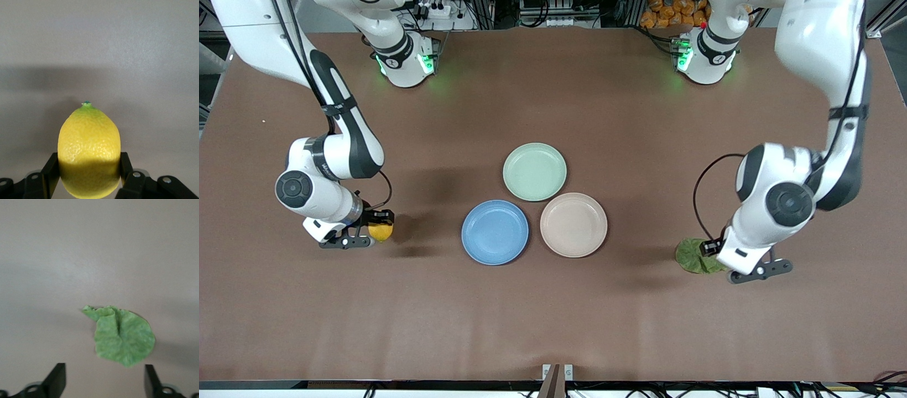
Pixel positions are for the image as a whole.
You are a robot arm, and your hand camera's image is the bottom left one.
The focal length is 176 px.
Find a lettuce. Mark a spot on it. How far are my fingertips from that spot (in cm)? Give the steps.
Where the fingertips would meet: at (105, 376), depth: about 16.4 cm
Lettuce: at (123, 339), depth: about 32.9 cm
Ahead = object depth - fingertip depth = 32.9 - 16.4 = 16.5 cm
Right of the fingertips: about 2.4 cm
Down from the fingertips: about -0.6 cm
Total distance = sqrt(ahead^2 + right^2 + down^2) = sqrt(16.5^2 + 2.4^2 + (-0.6)^2) = 16.7 cm
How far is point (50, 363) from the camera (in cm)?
35.9
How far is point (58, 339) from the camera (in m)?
0.351
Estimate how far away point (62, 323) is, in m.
0.347
